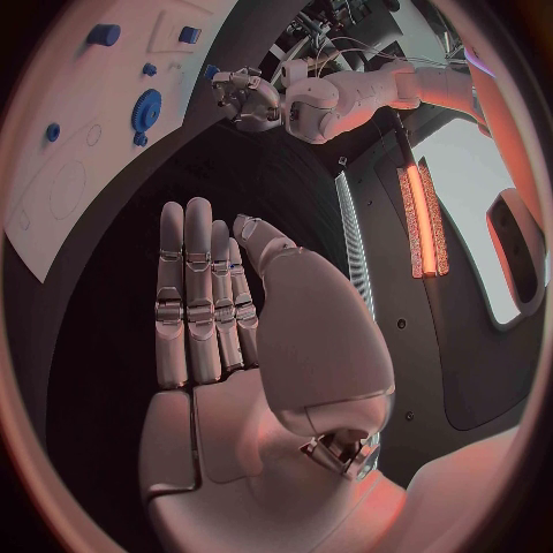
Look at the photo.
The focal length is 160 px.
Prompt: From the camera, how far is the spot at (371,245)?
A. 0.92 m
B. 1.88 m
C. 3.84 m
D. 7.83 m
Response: B

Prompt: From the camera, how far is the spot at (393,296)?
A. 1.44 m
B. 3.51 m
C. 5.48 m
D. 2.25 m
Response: A

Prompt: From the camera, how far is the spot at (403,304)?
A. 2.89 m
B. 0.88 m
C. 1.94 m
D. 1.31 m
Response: D

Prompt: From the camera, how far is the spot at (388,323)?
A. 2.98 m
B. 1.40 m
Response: B

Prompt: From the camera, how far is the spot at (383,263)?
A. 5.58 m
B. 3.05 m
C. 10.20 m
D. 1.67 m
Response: D

